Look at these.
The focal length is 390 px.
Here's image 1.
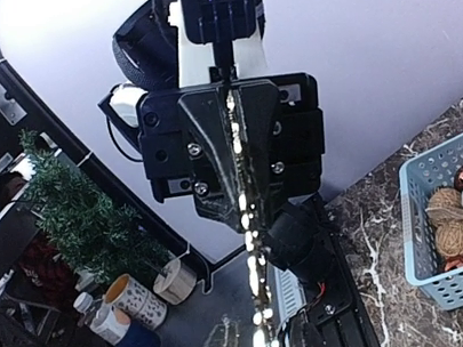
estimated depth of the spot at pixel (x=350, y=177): 75 cm
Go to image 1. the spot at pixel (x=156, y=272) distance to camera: 84 cm
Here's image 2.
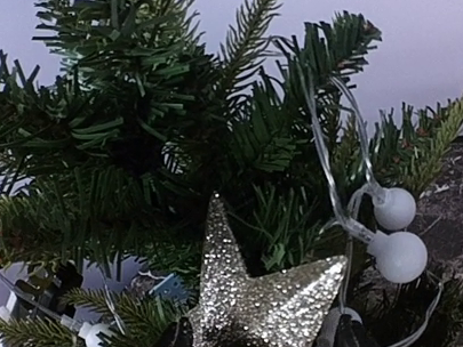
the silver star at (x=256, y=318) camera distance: 9 cm
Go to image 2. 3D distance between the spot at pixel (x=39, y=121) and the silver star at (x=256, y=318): 8 cm
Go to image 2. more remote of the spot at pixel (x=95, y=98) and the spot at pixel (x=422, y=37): the spot at pixel (x=422, y=37)
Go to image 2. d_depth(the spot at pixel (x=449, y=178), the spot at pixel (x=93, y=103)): 33 cm
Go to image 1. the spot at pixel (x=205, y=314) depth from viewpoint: 73 cm
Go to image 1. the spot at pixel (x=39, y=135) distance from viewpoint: 71 cm
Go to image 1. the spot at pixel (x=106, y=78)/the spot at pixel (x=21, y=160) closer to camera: the spot at pixel (x=106, y=78)
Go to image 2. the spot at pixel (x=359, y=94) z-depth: 59 cm
